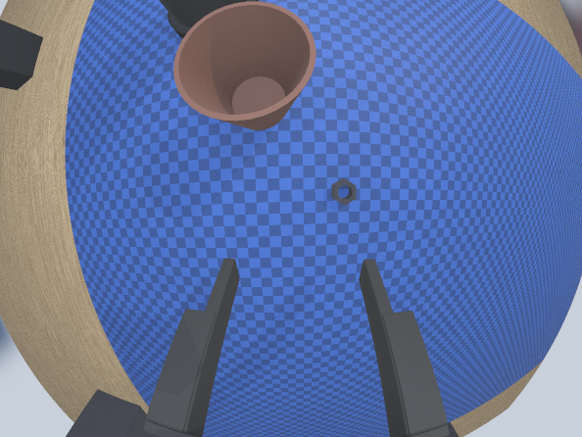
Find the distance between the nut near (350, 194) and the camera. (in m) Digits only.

0.191

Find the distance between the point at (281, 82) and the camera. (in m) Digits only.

0.165

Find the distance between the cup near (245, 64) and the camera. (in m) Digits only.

0.145

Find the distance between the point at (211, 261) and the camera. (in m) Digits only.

0.205

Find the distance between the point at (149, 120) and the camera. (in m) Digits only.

0.175

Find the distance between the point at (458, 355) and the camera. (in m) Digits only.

0.255

